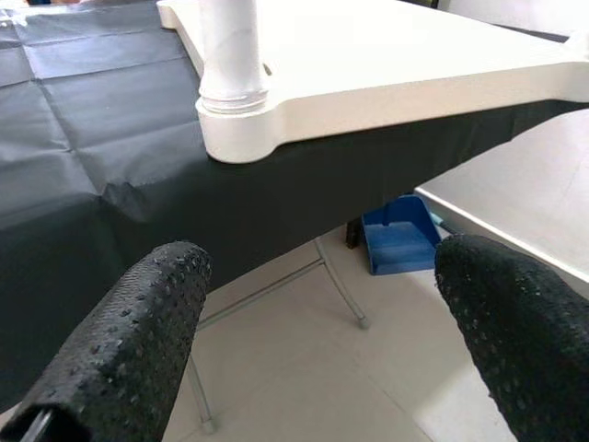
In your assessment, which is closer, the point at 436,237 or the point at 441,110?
the point at 441,110

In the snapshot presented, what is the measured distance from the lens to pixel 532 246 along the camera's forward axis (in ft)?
3.436

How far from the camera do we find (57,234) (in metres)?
0.252

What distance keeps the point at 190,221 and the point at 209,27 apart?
0.142m

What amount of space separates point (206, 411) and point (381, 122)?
29.51 inches

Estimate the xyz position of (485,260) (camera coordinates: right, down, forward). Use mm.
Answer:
(43, 11, 83)

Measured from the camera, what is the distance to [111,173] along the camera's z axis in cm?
28.5

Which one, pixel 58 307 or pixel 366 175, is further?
pixel 366 175

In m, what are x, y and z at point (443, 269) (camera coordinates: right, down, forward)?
(0.040, 0.015, 0.099)

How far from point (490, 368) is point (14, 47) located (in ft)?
2.429

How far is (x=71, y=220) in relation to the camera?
0.836 feet

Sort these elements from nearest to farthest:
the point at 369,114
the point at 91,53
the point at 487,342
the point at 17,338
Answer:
the point at 487,342, the point at 17,338, the point at 369,114, the point at 91,53

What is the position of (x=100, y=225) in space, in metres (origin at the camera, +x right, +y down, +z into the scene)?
(-0.140, 0.008, 0.265)

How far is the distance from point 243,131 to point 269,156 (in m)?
0.038

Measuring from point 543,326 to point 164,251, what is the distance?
77 millimetres

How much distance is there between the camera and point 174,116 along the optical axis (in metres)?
0.369

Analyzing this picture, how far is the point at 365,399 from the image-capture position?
842 mm

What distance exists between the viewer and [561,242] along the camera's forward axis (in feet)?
3.211

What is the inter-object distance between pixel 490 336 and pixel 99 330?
7.5cm

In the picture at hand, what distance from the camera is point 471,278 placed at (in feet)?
0.282

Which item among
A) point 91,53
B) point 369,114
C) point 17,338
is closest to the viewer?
point 17,338

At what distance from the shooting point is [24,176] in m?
0.282
